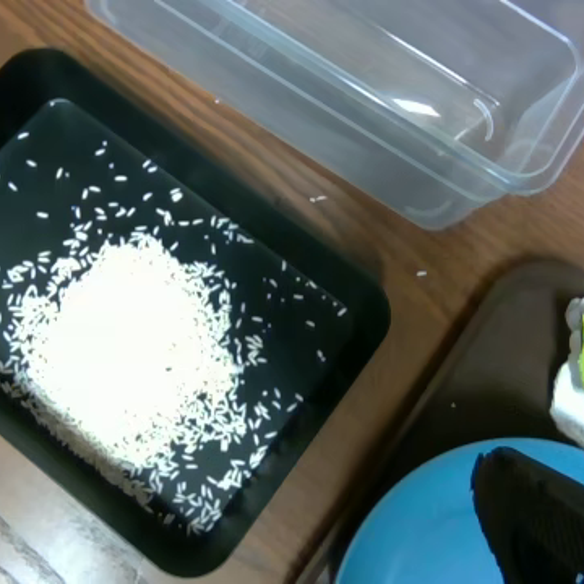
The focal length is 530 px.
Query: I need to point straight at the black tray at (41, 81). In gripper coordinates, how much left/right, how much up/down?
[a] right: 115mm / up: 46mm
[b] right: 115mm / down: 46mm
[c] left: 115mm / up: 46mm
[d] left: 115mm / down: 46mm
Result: c
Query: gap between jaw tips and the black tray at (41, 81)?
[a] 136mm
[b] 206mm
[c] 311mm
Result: c
